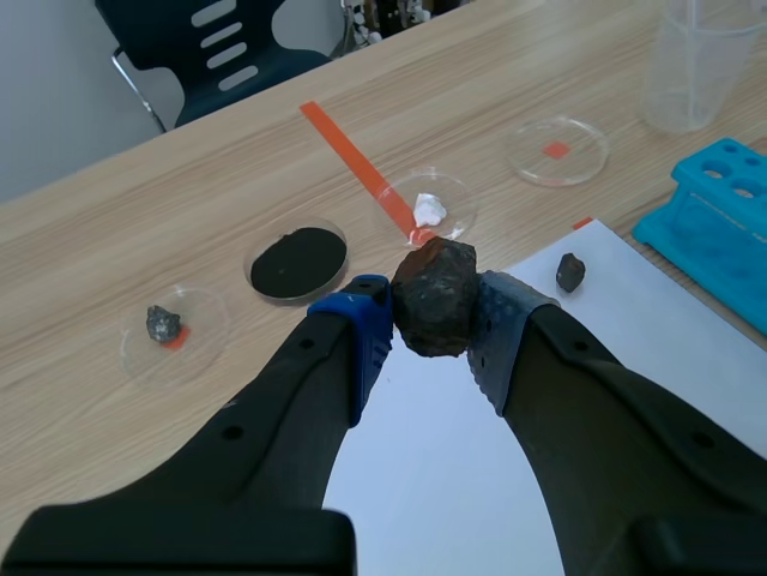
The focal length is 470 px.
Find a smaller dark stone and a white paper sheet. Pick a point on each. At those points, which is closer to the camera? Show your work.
Smaller dark stone: at (571, 270), depth ≈ 33.8 cm
White paper sheet: at (433, 480), depth ≈ 28.6 cm
Depths: 28.6 < 33.8
Closer to the camera: white paper sheet
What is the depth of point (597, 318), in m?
0.334
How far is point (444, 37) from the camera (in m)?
0.579
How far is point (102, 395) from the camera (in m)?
0.351
